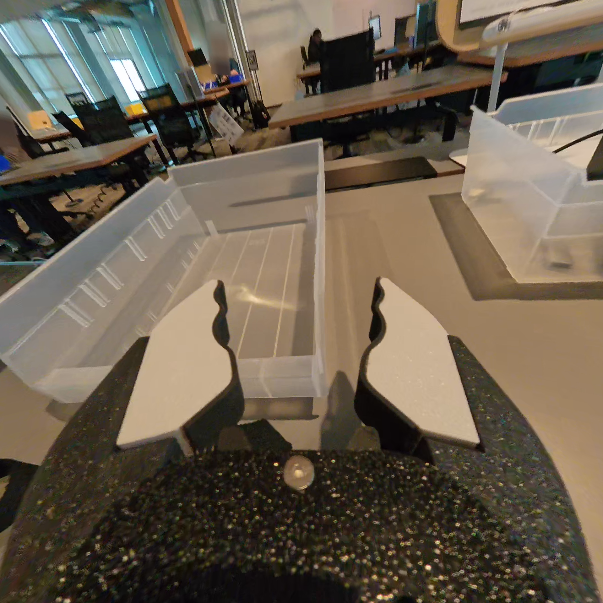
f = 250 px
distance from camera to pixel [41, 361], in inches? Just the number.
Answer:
7.1
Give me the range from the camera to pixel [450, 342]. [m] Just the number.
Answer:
0.085
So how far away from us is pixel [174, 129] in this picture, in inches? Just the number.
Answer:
134.9
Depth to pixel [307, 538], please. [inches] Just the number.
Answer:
1.6
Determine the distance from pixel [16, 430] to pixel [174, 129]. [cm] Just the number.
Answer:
429.4
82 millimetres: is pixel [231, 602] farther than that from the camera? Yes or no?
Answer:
no
